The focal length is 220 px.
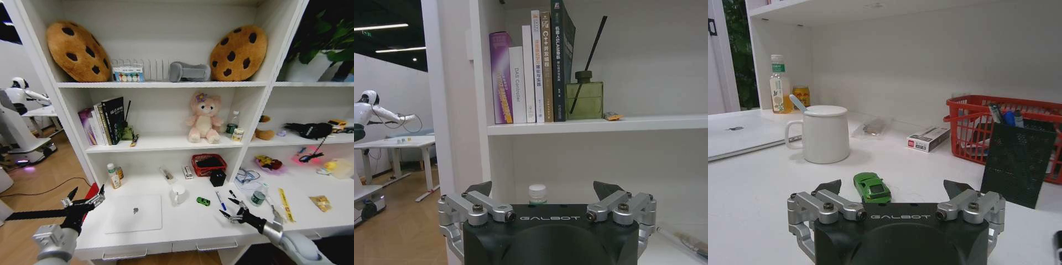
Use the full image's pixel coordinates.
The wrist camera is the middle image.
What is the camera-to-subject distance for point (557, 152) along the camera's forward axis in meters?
0.673

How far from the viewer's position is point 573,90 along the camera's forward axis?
52.7 cm

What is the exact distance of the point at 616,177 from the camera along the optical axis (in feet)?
2.181

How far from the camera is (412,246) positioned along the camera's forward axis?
1.805 m

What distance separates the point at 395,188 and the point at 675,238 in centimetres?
356.0

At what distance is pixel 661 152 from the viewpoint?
64.0 centimetres

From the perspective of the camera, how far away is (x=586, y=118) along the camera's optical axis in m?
0.530

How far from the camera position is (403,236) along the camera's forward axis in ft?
6.388

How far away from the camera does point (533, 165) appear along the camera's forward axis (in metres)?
0.687

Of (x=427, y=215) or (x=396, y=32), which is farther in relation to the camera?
(x=396, y=32)

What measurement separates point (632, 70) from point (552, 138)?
11.93 inches

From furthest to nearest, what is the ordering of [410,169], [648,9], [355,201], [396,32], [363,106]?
[396,32]
[410,169]
[363,106]
[355,201]
[648,9]

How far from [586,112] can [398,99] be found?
14.864 ft

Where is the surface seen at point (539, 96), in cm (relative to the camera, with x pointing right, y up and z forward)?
(1.7, 8.6, 47.5)

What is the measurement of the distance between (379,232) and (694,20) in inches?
105.82

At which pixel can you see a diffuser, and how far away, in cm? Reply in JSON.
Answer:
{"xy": [584, 98], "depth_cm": 52.4}

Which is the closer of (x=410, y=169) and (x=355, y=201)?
(x=355, y=201)

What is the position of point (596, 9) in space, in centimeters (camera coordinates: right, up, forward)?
(18.4, 35.4, 60.6)
